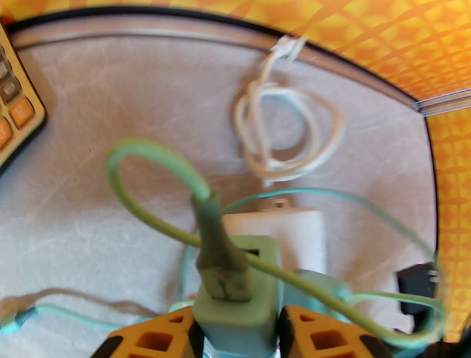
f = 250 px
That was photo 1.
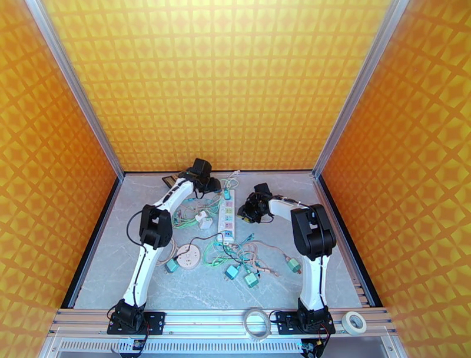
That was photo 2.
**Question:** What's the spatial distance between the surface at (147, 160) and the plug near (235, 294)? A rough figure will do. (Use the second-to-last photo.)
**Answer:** 111 millimeters

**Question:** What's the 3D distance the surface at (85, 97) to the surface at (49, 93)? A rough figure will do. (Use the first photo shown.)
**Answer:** 29 millimeters

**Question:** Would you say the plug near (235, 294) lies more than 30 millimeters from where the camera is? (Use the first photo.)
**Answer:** yep

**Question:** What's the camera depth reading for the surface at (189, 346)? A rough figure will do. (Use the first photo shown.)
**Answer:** 62 millimeters

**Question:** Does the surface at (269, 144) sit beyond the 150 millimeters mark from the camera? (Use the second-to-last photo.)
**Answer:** yep

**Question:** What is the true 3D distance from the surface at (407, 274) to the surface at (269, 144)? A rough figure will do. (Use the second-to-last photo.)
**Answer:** 175 millimeters

